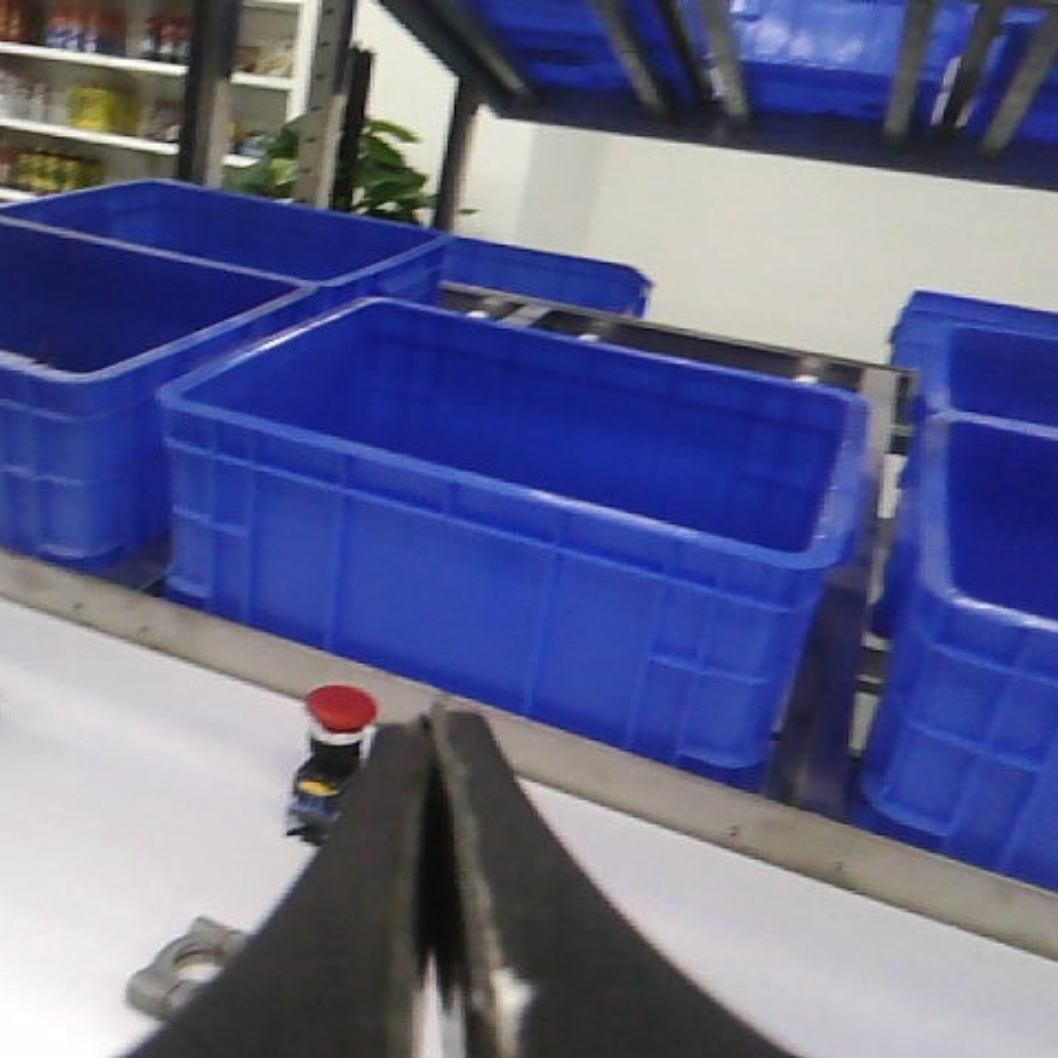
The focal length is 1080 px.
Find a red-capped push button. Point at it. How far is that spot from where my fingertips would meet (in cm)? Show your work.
Where the fingertips would meet: pixel (440, 801), depth ≈ 11.7 cm
Red-capped push button: pixel (342, 710), depth ≈ 55.6 cm
Ahead = object depth − fingertip depth = 55.6 − 11.7 = 43.9 cm
Right of the fingertips ≈ -3.9 cm
Down from the fingertips ≈ 7.4 cm
Total distance = √(ahead² + right² + down²) = √(43.9² + (-3.9)² + 7.4²) = 44.7 cm
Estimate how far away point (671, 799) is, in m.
0.631
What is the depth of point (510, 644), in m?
0.655
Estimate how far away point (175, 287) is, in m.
1.019
